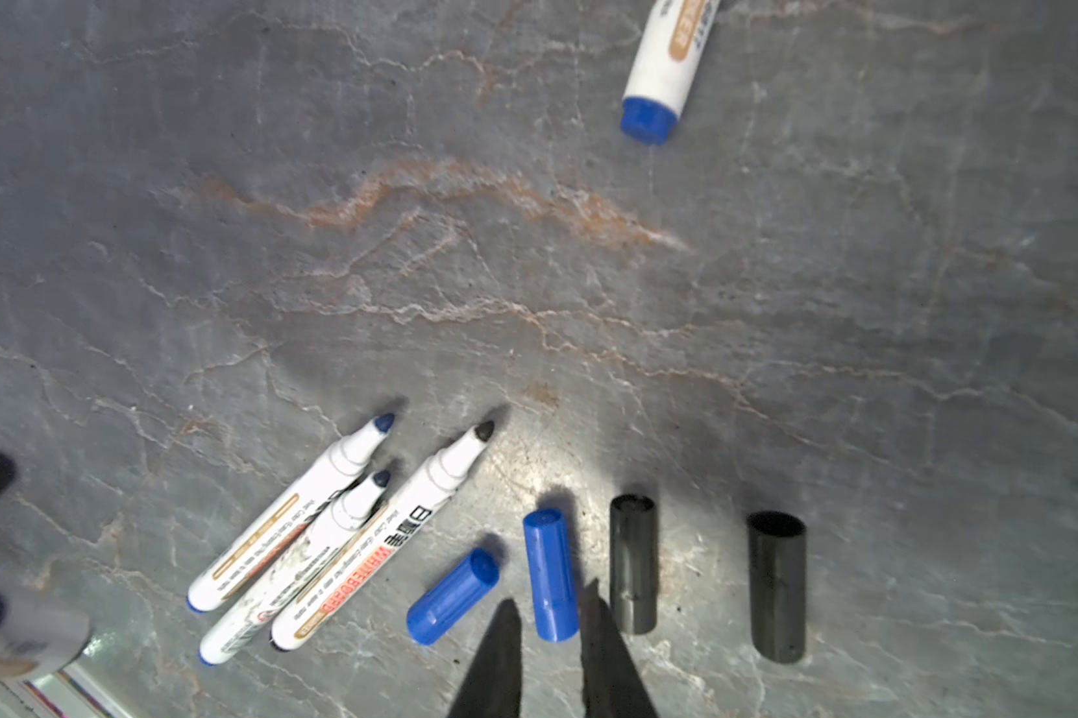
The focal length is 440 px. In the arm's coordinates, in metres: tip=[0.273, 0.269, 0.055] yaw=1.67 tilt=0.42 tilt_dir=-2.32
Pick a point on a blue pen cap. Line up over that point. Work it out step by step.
Blue pen cap: at (441, 606)
Spot straight below the gripper: (584, 525)
Error right in the image ≈ -0.044 m
Error up in the image ≈ -0.026 m
Image right, in the arm's axes = (cos(yaw), sin(yaw)) = (cos(1.67), sin(1.67)) = (-0.099, 0.995)
Image up, in the arm's axes = (-sin(yaw), cos(yaw)) = (-0.995, -0.099)
Move = error right * image right + error up * image up = -0.044 * (-0.099, 0.995) + (-0.026) * (-0.995, -0.099) = (0.030, -0.041) m
Target = tip + move = (0.273, 0.269) + (0.030, -0.041) = (0.303, 0.228) m
Distance to move = sqrt(0.030^2 + (-0.041)^2) = 0.051 m
Already lined up (within 0.02 m)? 0.051 >= 0.02, so no
